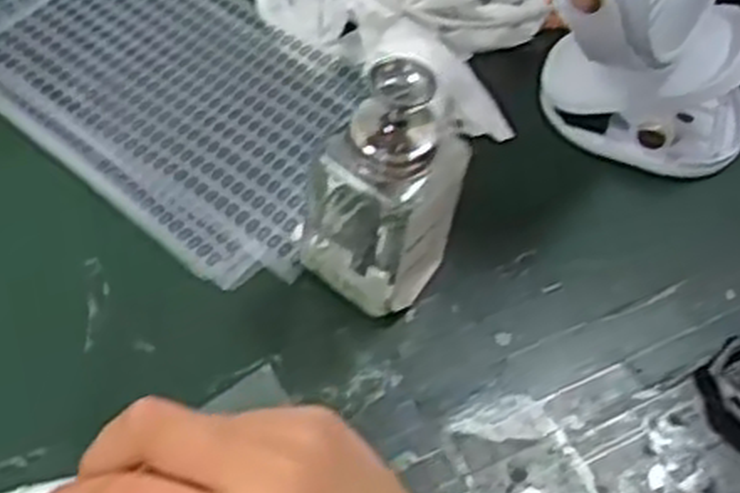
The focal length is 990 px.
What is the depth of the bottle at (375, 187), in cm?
42.5
